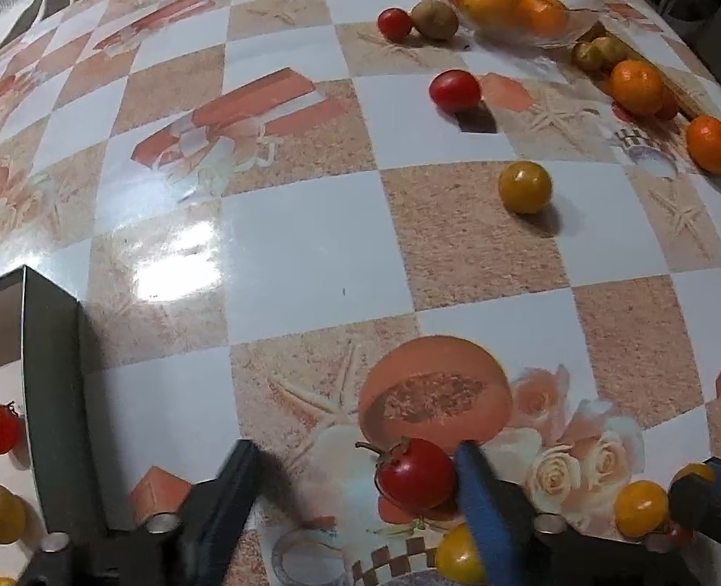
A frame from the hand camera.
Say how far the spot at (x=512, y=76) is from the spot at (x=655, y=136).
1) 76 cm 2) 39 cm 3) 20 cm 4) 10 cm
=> 4
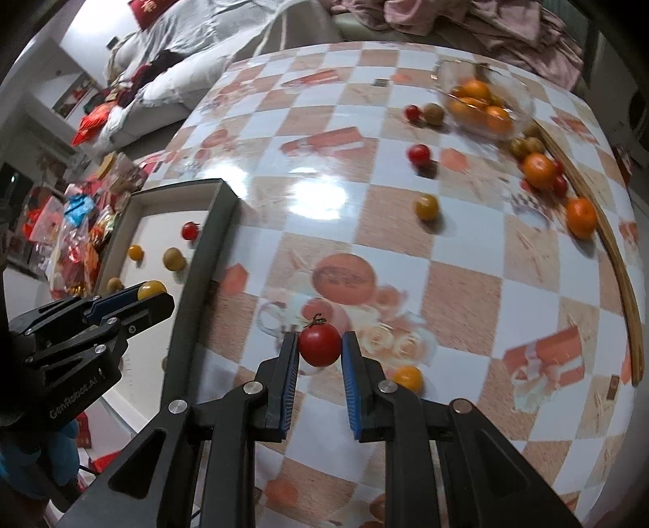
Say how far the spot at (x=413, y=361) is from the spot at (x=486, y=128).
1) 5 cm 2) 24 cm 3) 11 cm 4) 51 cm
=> 2
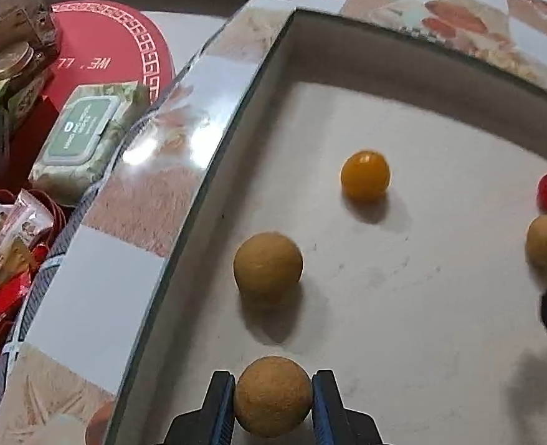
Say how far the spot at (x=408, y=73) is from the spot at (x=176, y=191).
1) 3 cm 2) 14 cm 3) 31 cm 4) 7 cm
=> 2
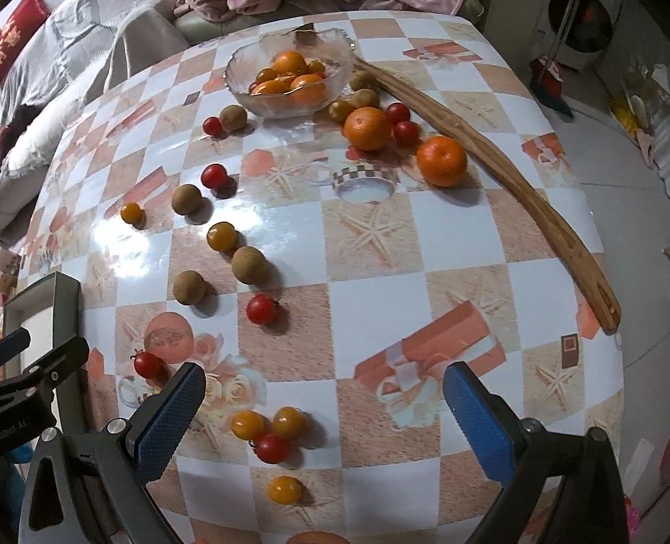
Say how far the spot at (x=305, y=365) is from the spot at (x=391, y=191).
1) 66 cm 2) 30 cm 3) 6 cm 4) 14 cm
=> 4
